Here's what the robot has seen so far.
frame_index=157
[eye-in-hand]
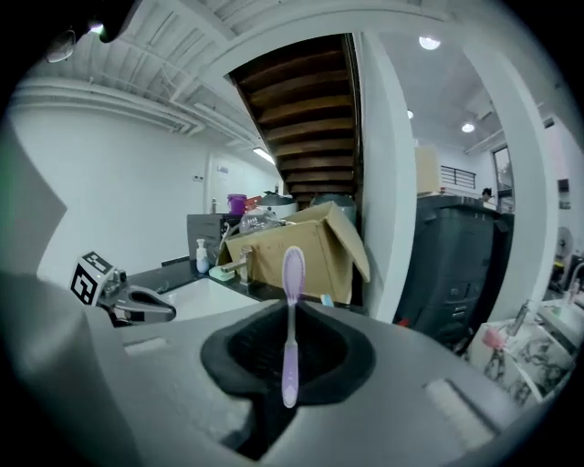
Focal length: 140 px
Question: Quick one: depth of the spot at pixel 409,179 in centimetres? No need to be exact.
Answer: Maybe 48 centimeters.

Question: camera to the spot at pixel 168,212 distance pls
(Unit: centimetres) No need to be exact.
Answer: That's 176 centimeters.

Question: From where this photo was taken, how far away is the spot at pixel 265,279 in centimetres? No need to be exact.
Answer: Roughly 60 centimeters.

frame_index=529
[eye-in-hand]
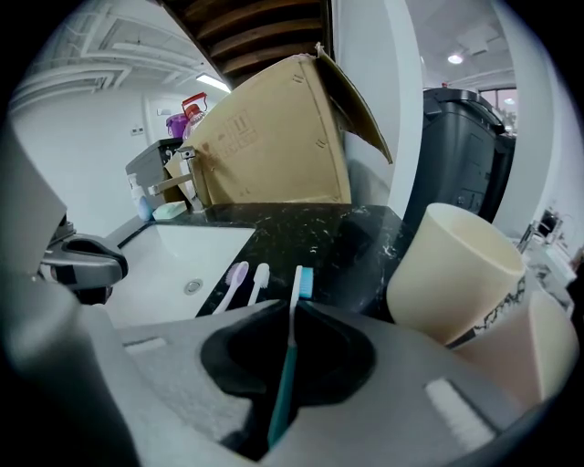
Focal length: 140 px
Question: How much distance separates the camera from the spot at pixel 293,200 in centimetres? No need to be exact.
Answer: About 34 centimeters from the camera.

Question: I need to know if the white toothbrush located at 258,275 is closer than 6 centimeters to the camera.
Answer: No.

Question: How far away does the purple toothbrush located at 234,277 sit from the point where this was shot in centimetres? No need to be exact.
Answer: It's 14 centimeters away.

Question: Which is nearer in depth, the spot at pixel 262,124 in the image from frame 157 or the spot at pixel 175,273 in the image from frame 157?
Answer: The spot at pixel 175,273 in the image from frame 157 is closest.

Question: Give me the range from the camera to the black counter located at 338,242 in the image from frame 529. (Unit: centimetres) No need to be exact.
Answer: 20 centimeters or so.

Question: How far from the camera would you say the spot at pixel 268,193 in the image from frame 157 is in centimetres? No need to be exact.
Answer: Roughly 160 centimeters.

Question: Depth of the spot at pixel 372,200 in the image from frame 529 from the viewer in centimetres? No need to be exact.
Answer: The camera is 65 centimeters from the spot at pixel 372,200 in the image from frame 529.

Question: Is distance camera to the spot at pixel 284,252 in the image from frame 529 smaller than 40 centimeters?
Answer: Yes.

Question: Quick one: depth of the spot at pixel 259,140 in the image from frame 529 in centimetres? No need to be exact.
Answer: 25 centimeters, roughly.

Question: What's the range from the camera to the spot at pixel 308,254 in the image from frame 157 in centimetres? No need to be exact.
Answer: 46 centimeters, roughly.

